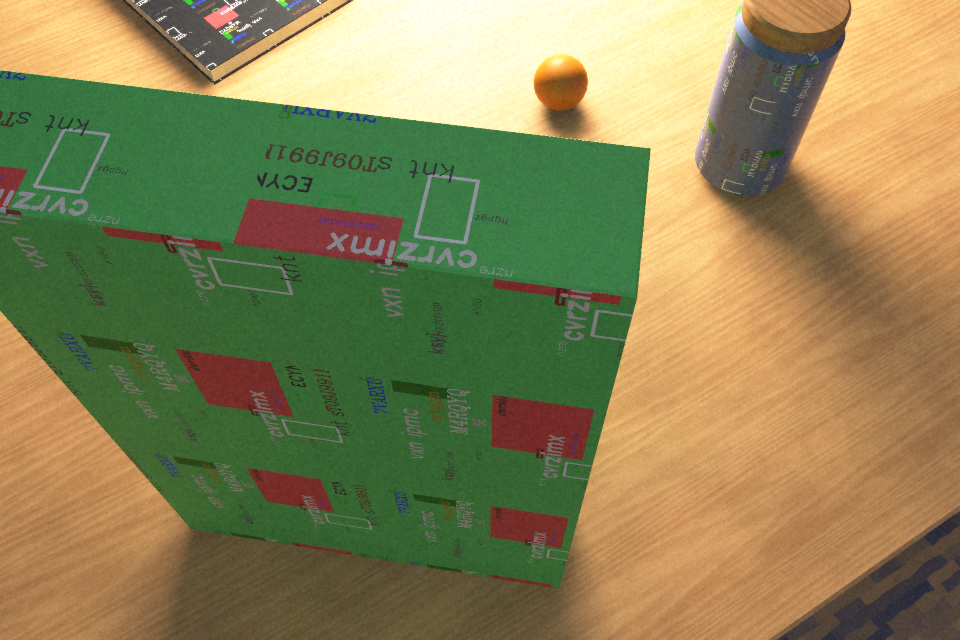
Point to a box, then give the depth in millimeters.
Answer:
(327, 312), 281 millimeters

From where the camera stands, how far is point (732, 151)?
60.6cm

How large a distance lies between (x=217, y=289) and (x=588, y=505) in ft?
1.018

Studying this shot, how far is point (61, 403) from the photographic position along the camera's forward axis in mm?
565

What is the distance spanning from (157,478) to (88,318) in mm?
163

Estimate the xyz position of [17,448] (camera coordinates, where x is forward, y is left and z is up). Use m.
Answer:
(0.550, 0.275, -0.076)

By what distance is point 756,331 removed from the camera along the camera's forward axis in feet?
1.931

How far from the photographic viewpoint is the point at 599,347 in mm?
273

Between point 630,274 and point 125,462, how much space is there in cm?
39.9

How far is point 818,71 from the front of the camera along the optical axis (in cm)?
54.1

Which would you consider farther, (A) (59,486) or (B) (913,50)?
(B) (913,50)

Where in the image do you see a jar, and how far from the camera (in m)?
(768, 90), 0.552 m

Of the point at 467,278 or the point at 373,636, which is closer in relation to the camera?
the point at 467,278

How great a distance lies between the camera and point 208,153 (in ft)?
0.893

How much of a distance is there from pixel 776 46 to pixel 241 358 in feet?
1.209

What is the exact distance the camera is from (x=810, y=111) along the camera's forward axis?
0.578 m

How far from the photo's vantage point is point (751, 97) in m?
0.563

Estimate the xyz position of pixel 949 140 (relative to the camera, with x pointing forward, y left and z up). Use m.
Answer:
(0.669, -0.340, 0.130)

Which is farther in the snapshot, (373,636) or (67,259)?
(373,636)
